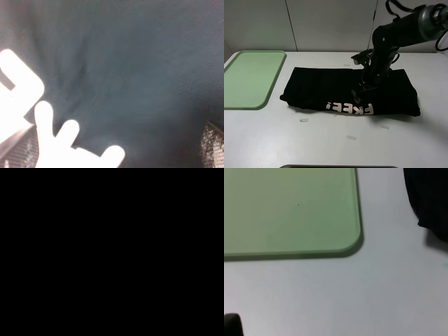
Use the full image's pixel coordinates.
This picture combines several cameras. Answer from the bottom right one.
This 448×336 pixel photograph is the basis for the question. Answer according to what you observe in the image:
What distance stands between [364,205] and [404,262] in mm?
110

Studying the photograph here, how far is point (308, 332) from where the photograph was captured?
1.189 ft

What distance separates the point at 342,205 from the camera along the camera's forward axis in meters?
0.456

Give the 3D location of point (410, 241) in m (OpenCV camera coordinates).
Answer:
(0.104, -0.014, 0.427)

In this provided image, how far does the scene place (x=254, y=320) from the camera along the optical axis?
370 millimetres

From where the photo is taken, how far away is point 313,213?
448mm

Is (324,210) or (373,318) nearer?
(373,318)

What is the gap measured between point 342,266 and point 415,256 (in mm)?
101

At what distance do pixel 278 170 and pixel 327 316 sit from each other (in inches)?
9.83

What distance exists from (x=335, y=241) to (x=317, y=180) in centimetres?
11.5

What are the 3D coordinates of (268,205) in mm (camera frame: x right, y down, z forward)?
(-97, -67, 455)

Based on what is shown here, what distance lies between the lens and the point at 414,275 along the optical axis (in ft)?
1.310

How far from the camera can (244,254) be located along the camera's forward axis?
1.360ft

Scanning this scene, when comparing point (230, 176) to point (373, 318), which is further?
point (230, 176)

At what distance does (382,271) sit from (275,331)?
0.151 m

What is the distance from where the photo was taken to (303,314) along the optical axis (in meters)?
0.373

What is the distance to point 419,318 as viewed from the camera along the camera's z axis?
369 millimetres

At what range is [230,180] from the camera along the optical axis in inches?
18.88

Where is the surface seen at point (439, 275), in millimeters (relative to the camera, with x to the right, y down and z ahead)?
(135, 31, 399)

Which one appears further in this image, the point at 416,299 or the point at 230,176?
the point at 230,176

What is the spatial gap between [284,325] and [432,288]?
18.9 centimetres
